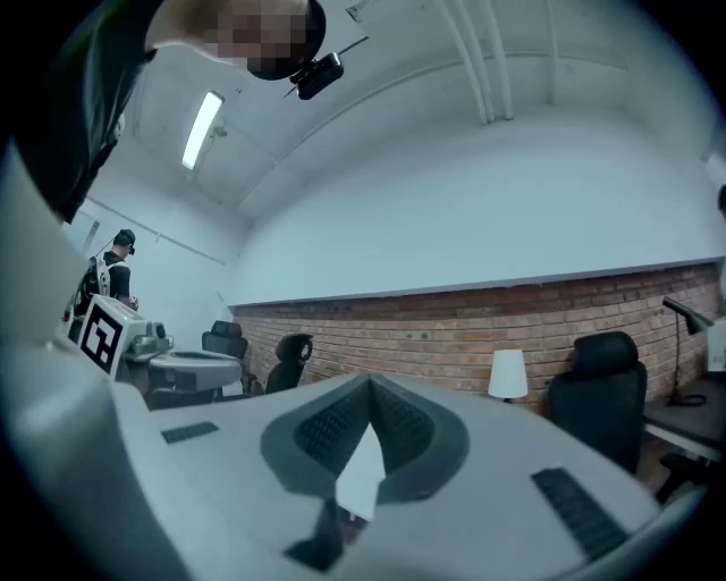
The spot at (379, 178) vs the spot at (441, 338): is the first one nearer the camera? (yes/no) no
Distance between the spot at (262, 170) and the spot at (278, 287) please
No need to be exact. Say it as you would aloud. one hundred ninety-one centimetres
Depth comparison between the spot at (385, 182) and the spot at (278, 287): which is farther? the spot at (278, 287)
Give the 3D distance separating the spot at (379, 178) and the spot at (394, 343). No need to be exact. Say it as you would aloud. one hundred twenty-nine centimetres
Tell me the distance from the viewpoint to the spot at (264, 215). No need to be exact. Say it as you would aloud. two hundred eighty-one centimetres
